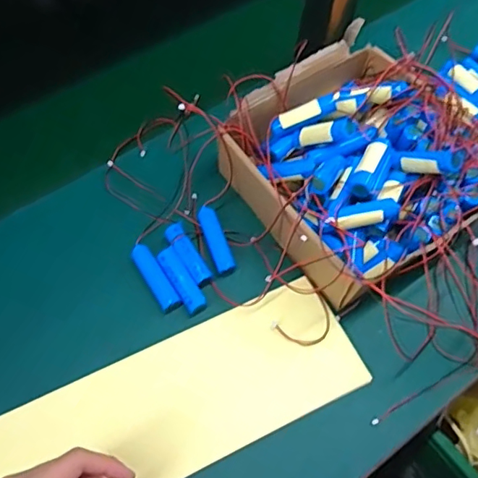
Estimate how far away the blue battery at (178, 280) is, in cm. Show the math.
Edges: (163, 249), (200, 311)
Physical span ≈ 6.7 cm
Span in the image = √((200 − 163)² + (311 − 249)²) = 72 px
Focal length ≈ 520 px
Distance = focal length × physical span / span in the image = 520 × 6.7 / 72 = 48.4 cm
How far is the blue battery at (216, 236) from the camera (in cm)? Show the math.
Edges: (202, 206), (229, 274)
Physical span ≈ 7.1 cm
Span in the image = √((229 − 202)² + (274 − 206)²) = 73 px
Distance = focal length × physical span / span in the image = 520 × 7.1 / 73 = 50.6 cm
